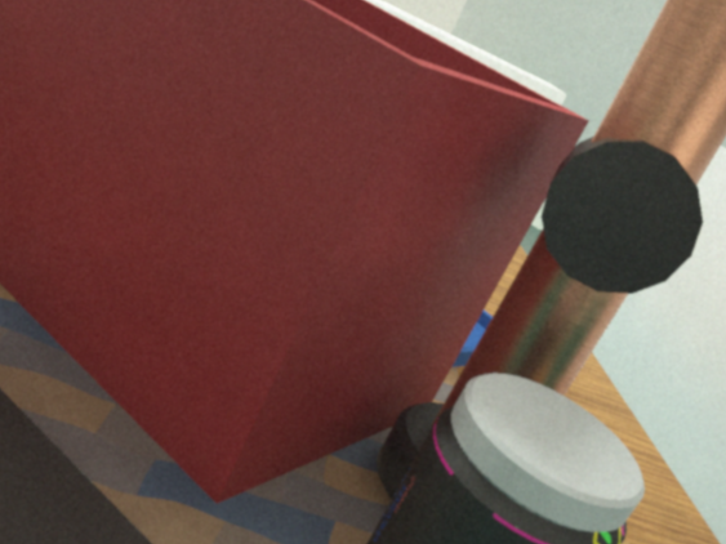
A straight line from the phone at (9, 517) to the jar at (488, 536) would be 18 cm long.
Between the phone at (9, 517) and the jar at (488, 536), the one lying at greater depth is the phone.
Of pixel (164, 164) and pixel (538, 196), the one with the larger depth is pixel (538, 196).
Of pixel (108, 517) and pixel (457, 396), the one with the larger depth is pixel (457, 396).
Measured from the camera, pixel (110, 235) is 39 cm away.
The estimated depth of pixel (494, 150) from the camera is 38 cm.
